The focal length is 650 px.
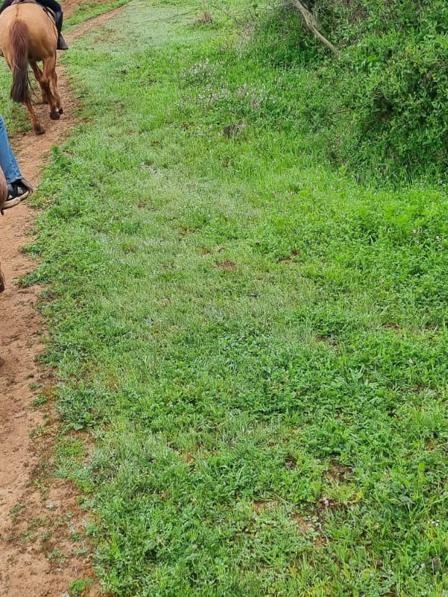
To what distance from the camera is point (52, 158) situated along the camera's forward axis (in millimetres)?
8524

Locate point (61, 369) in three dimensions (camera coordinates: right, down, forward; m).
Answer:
(-1.20, 0.52, 4.72)

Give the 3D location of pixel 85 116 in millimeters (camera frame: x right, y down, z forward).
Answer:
(-2215, -2922, 10028)

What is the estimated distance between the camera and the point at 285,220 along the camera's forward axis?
614cm

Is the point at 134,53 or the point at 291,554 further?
the point at 134,53

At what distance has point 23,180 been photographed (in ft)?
18.7

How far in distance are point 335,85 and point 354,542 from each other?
673 cm

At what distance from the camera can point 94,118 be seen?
988cm

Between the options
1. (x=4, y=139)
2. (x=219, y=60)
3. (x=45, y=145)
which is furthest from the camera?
(x=219, y=60)

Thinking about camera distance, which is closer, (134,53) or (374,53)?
(374,53)

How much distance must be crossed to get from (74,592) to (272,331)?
2.27m

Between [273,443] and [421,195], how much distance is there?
10.6 ft

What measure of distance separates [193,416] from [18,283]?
264 centimetres

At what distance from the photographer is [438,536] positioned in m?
3.19

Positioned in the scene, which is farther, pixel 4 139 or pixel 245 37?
pixel 245 37

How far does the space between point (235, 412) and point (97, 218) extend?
3.38m

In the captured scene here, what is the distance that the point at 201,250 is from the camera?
19.8 ft

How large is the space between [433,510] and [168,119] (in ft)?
23.4

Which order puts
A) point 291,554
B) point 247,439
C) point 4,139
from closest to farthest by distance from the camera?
point 291,554 < point 247,439 < point 4,139

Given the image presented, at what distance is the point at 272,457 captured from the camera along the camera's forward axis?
375cm

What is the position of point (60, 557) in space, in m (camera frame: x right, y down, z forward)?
(-0.85, 1.33, 3.40)

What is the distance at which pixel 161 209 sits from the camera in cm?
683

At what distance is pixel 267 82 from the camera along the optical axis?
9.82 m
